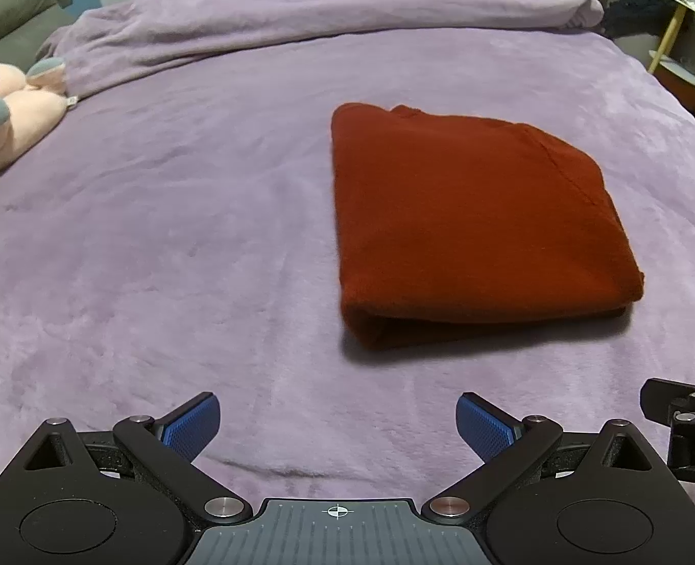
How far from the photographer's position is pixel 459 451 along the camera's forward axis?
0.200 m

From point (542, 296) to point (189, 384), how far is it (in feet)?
0.796

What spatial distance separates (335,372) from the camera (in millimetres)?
240

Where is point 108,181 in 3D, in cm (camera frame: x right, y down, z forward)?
(-31.8, -14.0, 42.5)

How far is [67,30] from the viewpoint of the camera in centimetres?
69.7

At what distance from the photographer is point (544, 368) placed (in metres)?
0.224

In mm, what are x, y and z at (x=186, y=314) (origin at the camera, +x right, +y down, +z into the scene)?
(-127, 24, 281)

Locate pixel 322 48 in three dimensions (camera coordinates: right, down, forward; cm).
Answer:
(-4.3, -43.9, 61.6)

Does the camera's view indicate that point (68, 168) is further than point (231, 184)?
Yes

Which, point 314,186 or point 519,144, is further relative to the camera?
point 314,186

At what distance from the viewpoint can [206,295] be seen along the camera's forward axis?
29.1 centimetres

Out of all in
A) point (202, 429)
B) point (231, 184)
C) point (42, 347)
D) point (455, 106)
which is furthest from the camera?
point (455, 106)

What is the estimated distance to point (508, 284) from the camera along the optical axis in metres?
0.218

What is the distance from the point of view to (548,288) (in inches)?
8.59

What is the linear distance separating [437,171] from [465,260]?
80 millimetres

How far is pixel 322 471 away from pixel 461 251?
15.6 cm

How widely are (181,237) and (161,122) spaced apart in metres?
0.302

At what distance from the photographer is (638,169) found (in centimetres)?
34.8

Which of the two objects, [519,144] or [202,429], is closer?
[202,429]

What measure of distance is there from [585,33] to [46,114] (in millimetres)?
1321

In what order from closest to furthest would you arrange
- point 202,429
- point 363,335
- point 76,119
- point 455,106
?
point 202,429
point 363,335
point 455,106
point 76,119

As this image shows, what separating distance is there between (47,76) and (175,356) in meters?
0.860

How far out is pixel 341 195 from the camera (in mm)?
281
